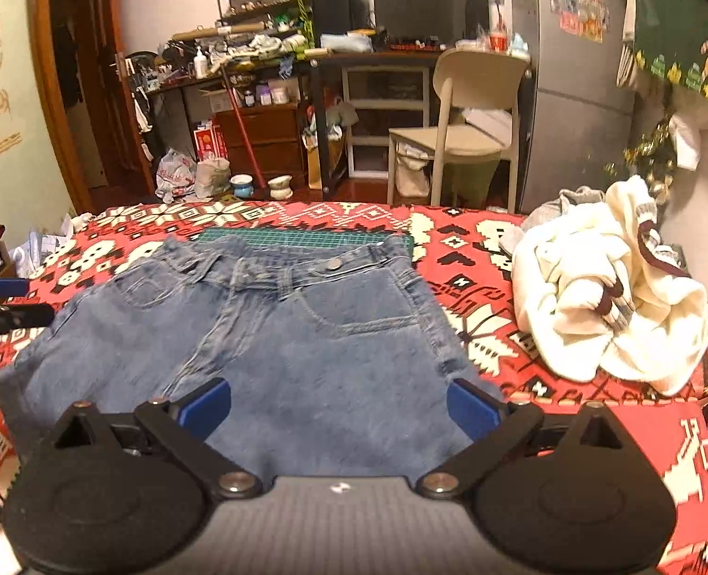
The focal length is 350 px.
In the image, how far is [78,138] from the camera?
2.142 m

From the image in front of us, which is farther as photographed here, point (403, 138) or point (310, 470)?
point (403, 138)

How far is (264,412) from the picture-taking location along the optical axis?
230 millimetres

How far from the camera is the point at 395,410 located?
231mm

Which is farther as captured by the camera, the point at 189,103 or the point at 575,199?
the point at 189,103

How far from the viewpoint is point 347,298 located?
32.6cm

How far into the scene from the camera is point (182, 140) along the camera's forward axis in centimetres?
215.4

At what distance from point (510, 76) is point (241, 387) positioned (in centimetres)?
107.9

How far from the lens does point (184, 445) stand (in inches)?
2.53

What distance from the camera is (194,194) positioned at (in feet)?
6.214

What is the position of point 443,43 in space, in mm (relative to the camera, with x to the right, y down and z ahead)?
(497, -1321, 1495)

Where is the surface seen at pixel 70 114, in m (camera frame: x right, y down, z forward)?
(-2.460, -1.564, 1.977)

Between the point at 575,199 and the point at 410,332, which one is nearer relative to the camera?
the point at 410,332

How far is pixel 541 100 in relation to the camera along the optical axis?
1.147m

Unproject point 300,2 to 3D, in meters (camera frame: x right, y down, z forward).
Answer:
(-0.250, -1.464, 1.310)

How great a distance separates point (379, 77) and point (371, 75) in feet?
0.158

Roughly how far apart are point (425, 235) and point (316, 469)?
322 mm

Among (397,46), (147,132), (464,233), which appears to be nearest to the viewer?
(464,233)

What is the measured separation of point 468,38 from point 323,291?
1.856 m

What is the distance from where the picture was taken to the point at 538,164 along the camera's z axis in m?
1.325

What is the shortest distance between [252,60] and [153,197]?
3.462 feet

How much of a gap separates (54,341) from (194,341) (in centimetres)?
20.9

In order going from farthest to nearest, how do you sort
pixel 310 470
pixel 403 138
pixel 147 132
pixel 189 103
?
pixel 189 103 → pixel 147 132 → pixel 403 138 → pixel 310 470
